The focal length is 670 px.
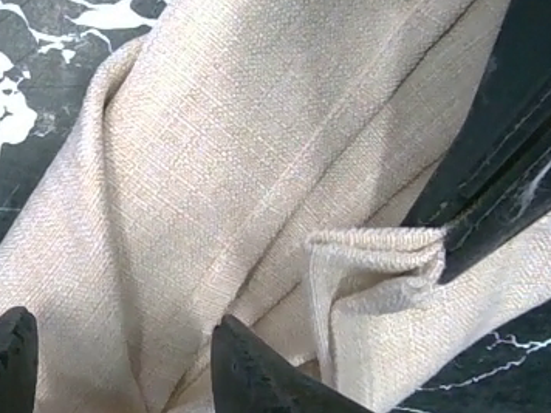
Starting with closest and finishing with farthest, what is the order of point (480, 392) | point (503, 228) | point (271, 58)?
point (503, 228), point (271, 58), point (480, 392)

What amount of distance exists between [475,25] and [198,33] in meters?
0.069

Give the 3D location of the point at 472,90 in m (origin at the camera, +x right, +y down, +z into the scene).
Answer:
(0.047, -0.028, 0.180)

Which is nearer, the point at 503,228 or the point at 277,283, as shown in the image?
the point at 503,228

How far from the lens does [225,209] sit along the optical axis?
0.530ft

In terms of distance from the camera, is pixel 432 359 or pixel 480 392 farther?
pixel 480 392

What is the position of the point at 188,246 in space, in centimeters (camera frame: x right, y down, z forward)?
(-2.1, 1.0, 15.9)

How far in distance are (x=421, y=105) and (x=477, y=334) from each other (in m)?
0.061

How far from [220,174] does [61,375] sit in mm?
60

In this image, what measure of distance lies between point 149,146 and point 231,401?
0.206ft

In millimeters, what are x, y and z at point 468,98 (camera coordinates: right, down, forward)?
(46, -26, 180)

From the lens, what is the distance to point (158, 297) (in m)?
0.158

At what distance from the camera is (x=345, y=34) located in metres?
0.166

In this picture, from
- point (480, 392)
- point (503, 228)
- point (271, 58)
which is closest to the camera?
point (503, 228)

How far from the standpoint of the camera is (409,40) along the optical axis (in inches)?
6.80

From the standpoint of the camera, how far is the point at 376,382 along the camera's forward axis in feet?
0.540

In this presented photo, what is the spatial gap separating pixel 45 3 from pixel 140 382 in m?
0.097

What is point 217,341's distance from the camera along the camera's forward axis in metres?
0.136

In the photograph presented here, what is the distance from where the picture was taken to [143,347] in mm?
156

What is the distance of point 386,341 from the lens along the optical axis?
16.1 cm

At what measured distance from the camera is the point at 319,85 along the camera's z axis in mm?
166

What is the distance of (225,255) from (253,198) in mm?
15

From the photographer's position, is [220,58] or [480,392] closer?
[220,58]
